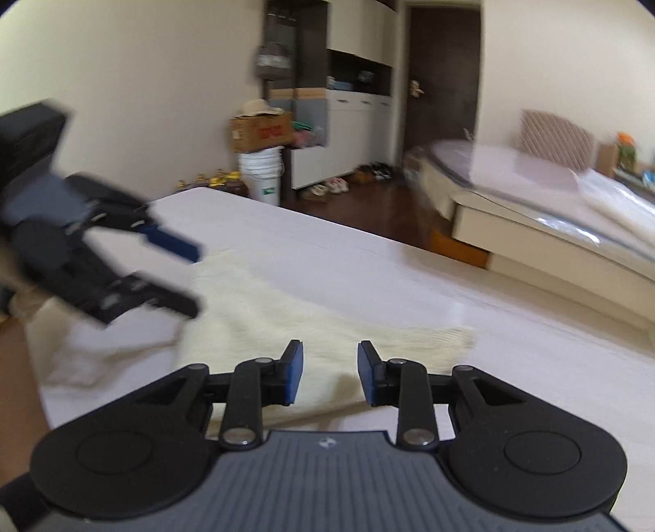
Measure how far the spot at pixel (149, 322) and the spot at pixel (323, 50) are from each other. I need it in centimeters. Number only.
246.9
Need to know if the spot at pixel (505, 89) is further from the camera than the spot at pixel (437, 351). Write 1 for yes and 0 for no.
1
distance camera the spot at pixel (545, 247)
I need it in centimeters. Number only.
24.0
